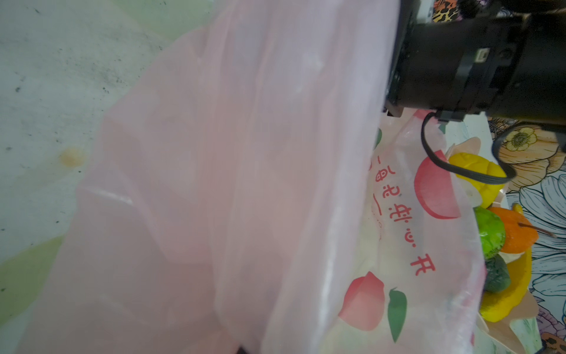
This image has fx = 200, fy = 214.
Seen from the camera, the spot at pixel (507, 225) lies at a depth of 225 mm.
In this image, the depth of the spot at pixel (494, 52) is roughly 110 mm.
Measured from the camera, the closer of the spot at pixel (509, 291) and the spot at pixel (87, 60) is the spot at pixel (87, 60).
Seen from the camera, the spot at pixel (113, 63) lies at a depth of 145 mm.
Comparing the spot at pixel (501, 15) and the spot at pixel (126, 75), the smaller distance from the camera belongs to the spot at pixel (501, 15).
